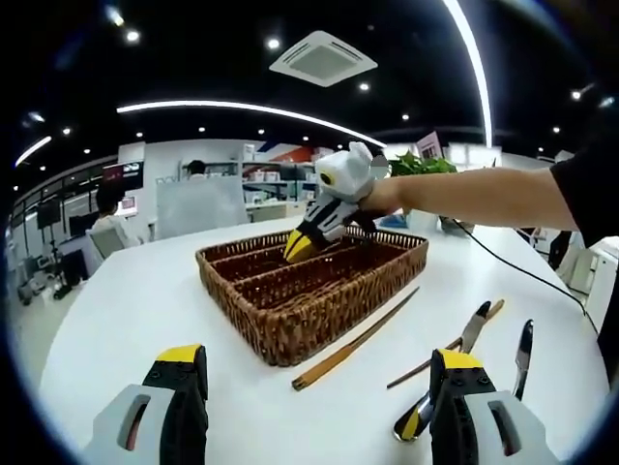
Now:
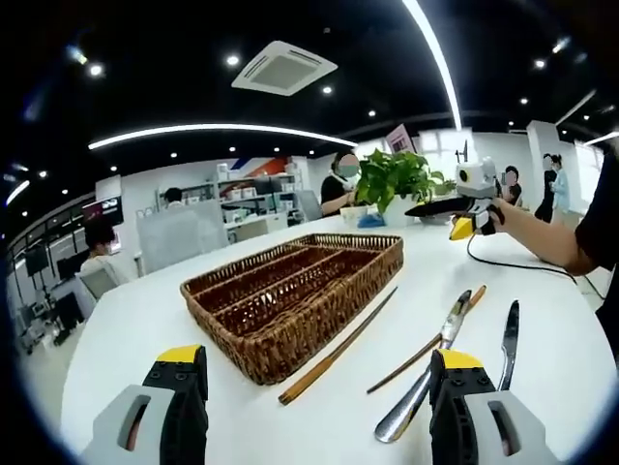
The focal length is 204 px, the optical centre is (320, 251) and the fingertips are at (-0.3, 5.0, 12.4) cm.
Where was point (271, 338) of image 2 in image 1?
[297, 314]
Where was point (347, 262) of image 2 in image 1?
[372, 254]
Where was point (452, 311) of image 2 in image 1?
[471, 319]
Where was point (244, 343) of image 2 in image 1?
[266, 316]
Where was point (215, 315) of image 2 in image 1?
[233, 284]
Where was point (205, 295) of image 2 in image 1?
[222, 264]
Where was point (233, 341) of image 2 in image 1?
[253, 313]
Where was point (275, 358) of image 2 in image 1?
[295, 338]
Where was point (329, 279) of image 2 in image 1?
[352, 268]
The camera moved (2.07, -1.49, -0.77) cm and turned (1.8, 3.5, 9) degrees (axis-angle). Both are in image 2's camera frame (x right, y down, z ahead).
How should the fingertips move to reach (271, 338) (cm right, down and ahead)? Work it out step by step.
In image 1: (297, 314)
Lens distortion: too large to triangulate
Depth by eye ≈ 14.5 cm
Right of the camera ≈ -3.8 cm
Down from the camera ≈ 6.8 cm
Offset = (right, down, depth) - fingertips = (-3.8, 6.8, 14.5) - (-0.3, 5.0, 12.4) = (-3.5, 1.8, 2.1) cm
Between the fingers? no
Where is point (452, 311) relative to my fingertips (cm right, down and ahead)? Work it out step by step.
In image 1: (471, 319)
Lens distortion: too large to triangulate
Depth by eye ≈ 19.3 cm
Right of the camera ≈ 15.2 cm
Down from the camera ≈ 6.9 cm
Offset = (right, down, depth) - fingertips = (15.2, 6.9, 19.3) - (-0.3, 5.0, 12.4) = (15.5, 1.9, 6.9) cm
Between the fingers? no
